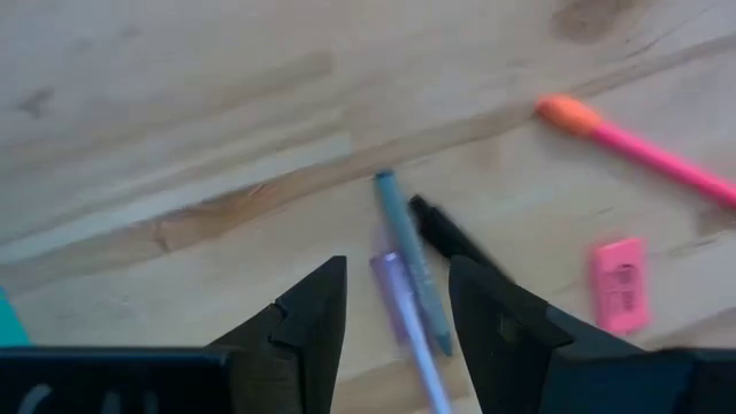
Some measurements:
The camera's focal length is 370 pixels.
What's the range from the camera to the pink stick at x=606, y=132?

Around 15.5cm.

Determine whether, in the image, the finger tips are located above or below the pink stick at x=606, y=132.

The finger tips appear below the pink stick at x=606, y=132 in the image.

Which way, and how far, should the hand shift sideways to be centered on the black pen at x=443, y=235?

Should be 2.0cm right.

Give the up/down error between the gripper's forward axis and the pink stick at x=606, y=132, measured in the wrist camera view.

Looks like 3.3cm up.

